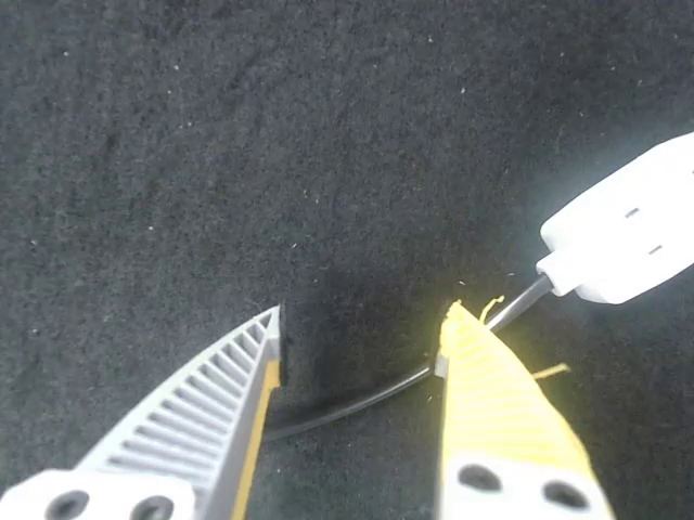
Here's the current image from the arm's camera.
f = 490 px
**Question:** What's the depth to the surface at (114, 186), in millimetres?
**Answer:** 145 millimetres, roughly.

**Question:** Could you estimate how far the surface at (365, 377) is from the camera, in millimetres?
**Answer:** It's roughly 147 millimetres from the lens.

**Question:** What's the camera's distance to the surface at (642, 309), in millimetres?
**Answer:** The surface at (642, 309) sits about 151 millimetres away.

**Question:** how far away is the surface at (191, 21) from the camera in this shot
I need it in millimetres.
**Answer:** About 148 millimetres.

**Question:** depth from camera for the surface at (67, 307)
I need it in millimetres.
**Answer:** Somewhere near 143 millimetres.

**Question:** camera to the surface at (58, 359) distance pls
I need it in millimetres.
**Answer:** Estimated at 142 millimetres.

